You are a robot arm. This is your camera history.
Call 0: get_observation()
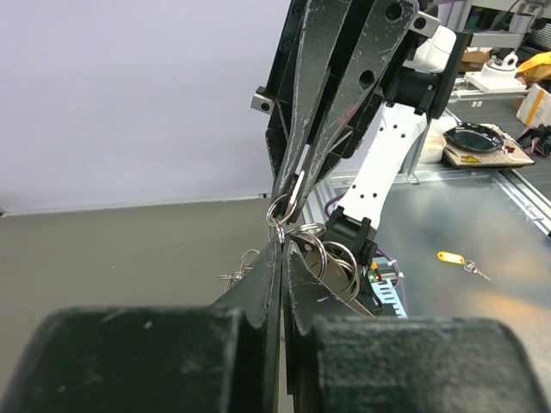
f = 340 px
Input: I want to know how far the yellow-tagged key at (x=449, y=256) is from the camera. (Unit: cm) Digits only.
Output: 66.2
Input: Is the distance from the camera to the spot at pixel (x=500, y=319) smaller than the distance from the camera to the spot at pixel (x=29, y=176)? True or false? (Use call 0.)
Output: true
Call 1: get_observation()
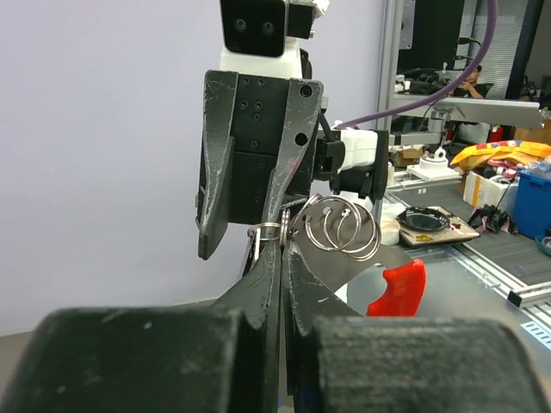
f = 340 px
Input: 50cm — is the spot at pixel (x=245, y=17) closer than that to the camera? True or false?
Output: true
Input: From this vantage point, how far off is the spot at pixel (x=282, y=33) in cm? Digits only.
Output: 22.0
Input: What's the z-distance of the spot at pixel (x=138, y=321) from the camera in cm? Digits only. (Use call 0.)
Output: 3.4
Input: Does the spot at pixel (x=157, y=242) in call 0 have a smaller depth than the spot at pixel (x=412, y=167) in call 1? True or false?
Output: true
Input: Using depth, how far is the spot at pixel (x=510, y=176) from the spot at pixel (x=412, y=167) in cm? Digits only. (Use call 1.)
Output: 182.0
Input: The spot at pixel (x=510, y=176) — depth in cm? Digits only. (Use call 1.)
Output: 270.7
